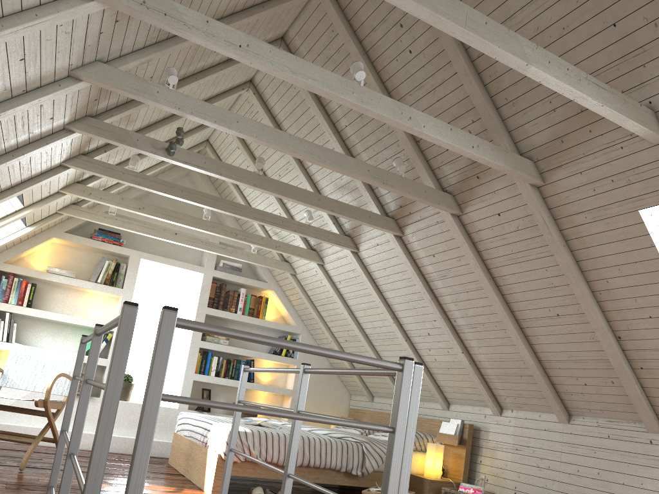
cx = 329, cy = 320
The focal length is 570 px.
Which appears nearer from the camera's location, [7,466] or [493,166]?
[493,166]

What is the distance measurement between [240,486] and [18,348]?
74.5 inches

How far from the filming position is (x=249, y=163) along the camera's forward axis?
4.74 m

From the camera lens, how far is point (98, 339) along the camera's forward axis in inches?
77.2

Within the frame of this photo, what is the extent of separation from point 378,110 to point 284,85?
1.74 m

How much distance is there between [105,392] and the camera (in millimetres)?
1244

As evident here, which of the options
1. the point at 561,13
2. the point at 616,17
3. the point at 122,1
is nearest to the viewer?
the point at 122,1

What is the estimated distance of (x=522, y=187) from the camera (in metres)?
2.80

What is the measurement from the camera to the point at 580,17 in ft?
7.15

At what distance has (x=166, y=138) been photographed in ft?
14.1

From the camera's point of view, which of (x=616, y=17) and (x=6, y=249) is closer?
(x=616, y=17)

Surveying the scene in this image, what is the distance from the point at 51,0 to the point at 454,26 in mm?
1296

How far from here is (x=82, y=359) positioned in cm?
264

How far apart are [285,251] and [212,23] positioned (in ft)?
8.97

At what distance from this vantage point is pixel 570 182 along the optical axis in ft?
8.64

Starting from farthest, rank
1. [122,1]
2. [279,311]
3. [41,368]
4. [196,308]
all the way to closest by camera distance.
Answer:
[279,311] → [196,308] → [41,368] → [122,1]

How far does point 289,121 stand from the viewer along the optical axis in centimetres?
403

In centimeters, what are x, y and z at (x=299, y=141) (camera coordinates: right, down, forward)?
(-15, -90, 283)

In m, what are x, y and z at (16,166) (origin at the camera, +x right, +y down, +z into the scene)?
(-1.70, -0.84, 3.07)

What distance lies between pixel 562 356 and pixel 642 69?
170 cm

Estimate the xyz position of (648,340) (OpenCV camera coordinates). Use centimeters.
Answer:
(159, 10, 282)

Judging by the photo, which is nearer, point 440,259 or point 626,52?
point 626,52

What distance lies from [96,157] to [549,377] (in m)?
3.17
